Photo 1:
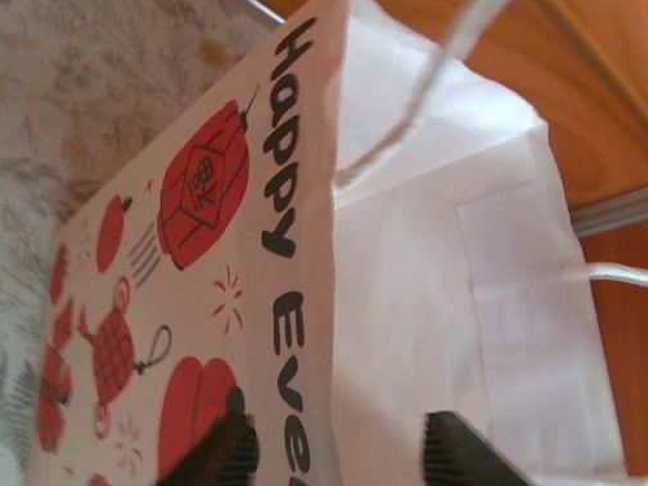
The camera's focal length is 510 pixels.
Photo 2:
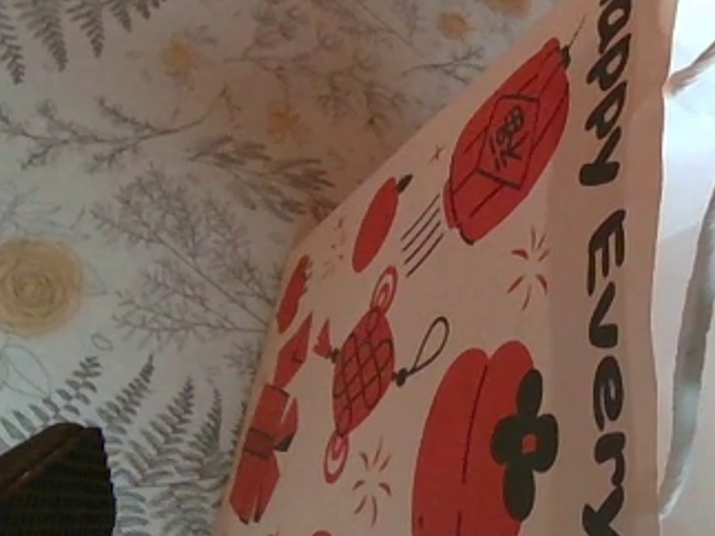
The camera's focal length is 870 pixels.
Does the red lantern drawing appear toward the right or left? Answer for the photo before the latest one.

left

